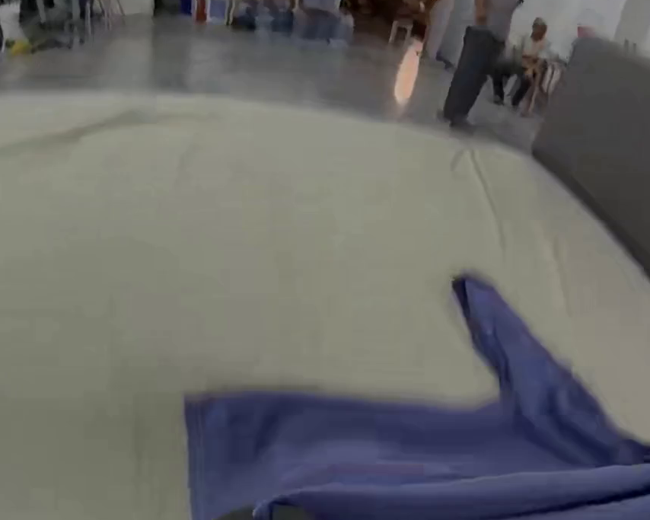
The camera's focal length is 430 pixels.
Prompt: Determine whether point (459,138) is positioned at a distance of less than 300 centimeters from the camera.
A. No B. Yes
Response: B. Yes

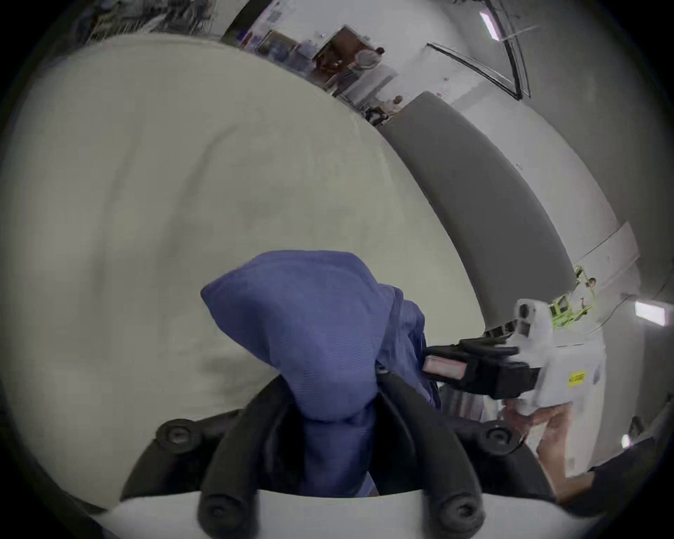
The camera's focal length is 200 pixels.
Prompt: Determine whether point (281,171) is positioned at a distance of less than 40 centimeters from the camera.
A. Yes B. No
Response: A. Yes

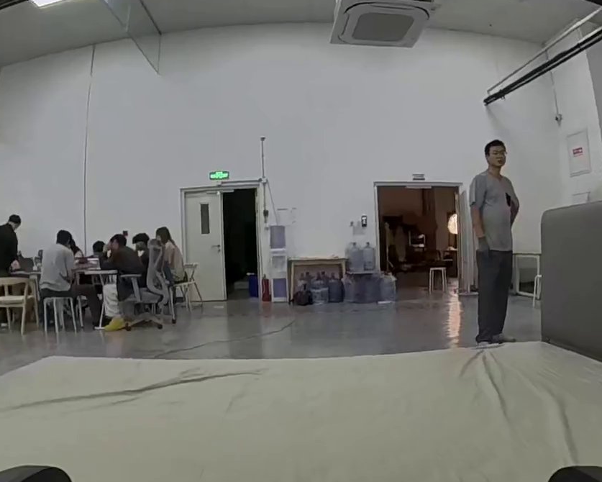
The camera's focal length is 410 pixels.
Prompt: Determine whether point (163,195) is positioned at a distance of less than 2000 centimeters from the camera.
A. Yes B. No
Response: A. Yes

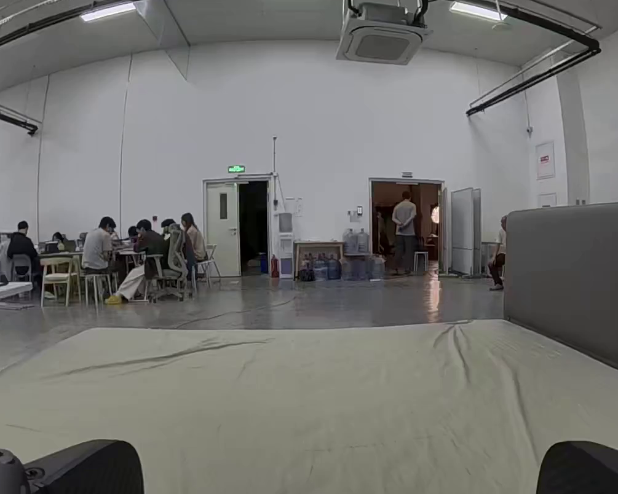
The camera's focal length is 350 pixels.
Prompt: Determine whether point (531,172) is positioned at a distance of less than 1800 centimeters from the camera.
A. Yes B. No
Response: A. Yes

